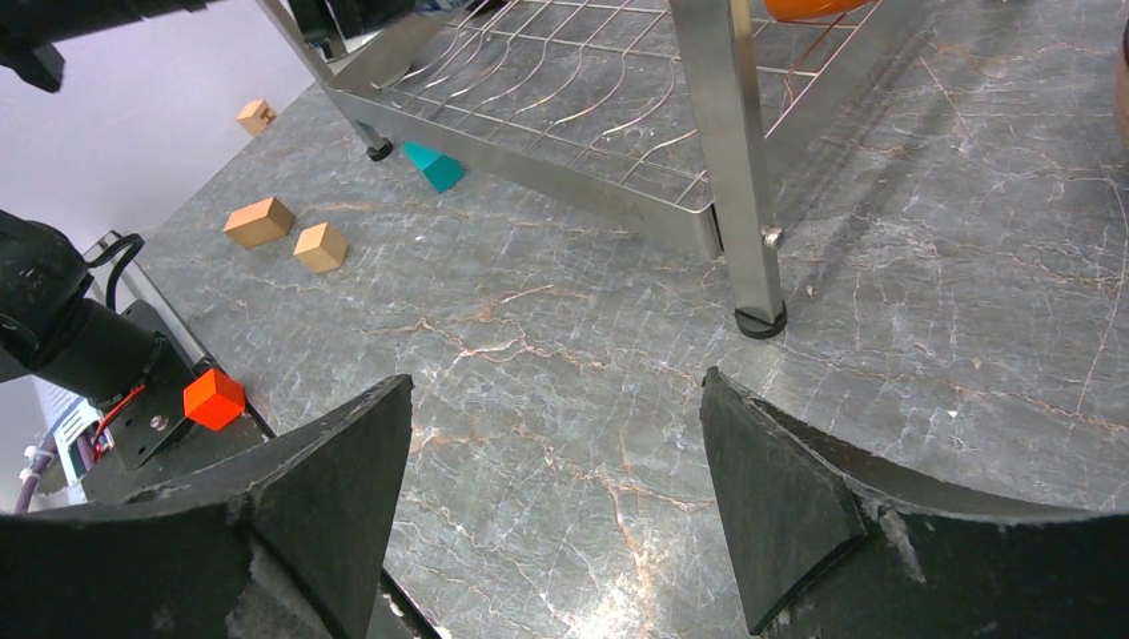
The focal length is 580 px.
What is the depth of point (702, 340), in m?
0.280
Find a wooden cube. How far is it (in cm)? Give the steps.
Location: (318, 252)
Opposite edges: (303, 231), (339, 264)
Size in pixels = √((339 − 303)² + (264 − 231)²) = 49 px
Actual size ≈ 3.6 cm
Depth = focal length × actual size ÷ size in pixels = 580 × 3.6 ÷ 49 = 42.6 cm
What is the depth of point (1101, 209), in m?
0.240
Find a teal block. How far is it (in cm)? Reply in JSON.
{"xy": [429, 165], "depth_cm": 42.0}
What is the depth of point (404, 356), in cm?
35.4
